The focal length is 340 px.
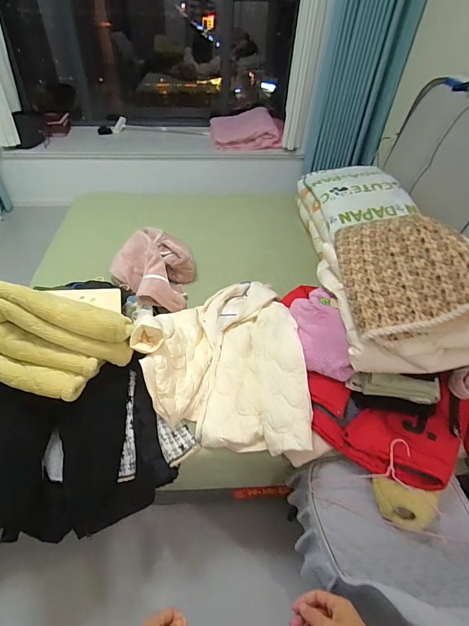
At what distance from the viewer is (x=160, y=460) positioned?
3.020ft

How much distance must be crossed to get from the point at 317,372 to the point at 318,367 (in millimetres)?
16

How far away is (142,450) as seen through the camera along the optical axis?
91.4 cm

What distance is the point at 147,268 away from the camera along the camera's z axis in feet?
4.510

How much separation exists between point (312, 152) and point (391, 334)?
207.4 centimetres

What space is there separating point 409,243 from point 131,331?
77.5 cm

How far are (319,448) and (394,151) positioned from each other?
179.0 cm

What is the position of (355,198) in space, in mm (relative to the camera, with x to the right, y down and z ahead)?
(520, -491, 1591)

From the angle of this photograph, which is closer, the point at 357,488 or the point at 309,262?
the point at 357,488

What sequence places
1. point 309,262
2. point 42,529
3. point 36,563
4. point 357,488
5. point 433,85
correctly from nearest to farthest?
point 42,529, point 357,488, point 36,563, point 309,262, point 433,85

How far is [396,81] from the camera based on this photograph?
7.714 feet

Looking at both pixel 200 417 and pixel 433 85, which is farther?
pixel 433 85

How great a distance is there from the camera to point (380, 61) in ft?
7.405

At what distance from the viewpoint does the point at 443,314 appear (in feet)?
2.702

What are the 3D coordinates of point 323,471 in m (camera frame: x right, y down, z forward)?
(0.252, 0.455, 0.971)

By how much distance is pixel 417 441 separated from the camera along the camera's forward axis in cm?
98.3

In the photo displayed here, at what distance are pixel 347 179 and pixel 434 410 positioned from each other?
1.133 metres

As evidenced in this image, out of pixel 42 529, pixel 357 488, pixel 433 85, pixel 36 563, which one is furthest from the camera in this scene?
pixel 433 85

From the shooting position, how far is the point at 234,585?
1.206 metres

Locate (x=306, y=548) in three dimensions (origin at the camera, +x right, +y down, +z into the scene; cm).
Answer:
(19.4, 64.9, 91.4)

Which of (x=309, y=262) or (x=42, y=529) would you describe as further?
(x=309, y=262)

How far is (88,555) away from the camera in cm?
113.2

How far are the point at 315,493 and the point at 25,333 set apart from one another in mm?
888
